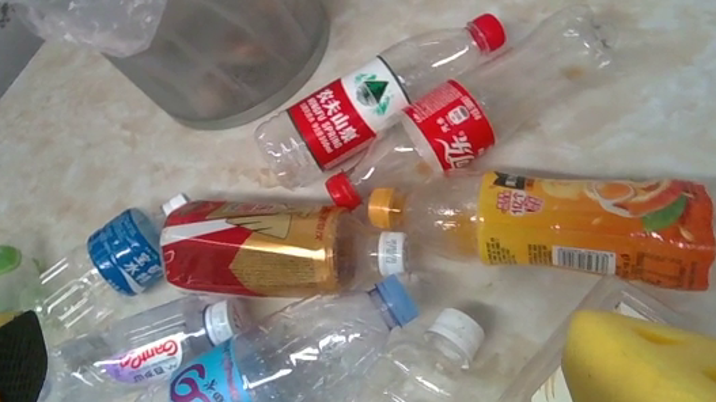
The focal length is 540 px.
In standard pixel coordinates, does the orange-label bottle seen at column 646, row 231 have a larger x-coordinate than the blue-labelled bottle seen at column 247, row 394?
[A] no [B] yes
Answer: [B]
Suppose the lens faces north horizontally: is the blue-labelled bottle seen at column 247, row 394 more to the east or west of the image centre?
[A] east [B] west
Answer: [B]
